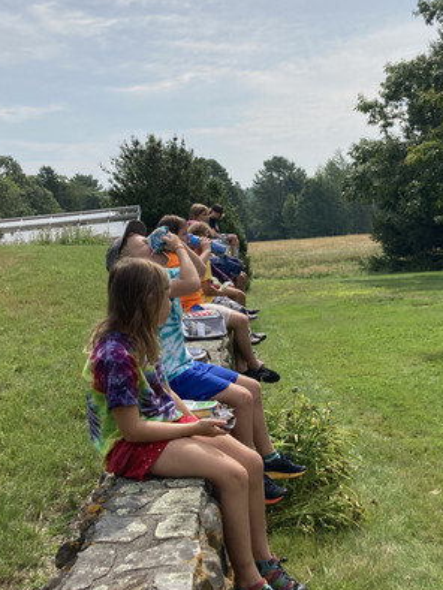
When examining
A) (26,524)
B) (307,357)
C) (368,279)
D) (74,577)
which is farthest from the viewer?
(368,279)

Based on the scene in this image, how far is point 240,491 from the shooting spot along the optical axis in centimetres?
288

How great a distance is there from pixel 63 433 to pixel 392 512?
2491mm

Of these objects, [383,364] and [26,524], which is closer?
[26,524]

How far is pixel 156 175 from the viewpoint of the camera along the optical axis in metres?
21.0

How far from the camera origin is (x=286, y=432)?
461 cm

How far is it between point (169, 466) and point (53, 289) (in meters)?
8.19

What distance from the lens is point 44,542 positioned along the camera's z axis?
3.67 m

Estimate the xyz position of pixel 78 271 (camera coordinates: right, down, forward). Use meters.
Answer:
(-2.74, -0.46, 12.74)

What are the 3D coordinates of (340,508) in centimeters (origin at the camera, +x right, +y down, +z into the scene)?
(76, 137, 411)

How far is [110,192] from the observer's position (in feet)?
71.6

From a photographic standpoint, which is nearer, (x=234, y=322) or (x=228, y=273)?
(x=234, y=322)

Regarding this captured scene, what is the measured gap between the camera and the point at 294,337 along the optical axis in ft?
35.2

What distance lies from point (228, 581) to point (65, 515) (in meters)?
1.55

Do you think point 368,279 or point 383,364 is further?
point 368,279

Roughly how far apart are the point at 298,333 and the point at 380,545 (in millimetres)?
7464

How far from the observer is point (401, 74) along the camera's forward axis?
89.1ft

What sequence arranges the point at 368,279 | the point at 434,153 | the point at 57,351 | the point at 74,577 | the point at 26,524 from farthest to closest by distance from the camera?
the point at 368,279, the point at 434,153, the point at 57,351, the point at 26,524, the point at 74,577

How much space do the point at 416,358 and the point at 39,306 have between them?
537 centimetres

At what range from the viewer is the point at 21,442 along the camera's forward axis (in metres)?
4.78

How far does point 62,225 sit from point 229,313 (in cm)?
1663

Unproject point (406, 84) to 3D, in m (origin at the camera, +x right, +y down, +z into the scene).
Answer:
(8.02, -9.13, 27.16)

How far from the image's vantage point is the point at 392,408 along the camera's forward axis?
6454 mm
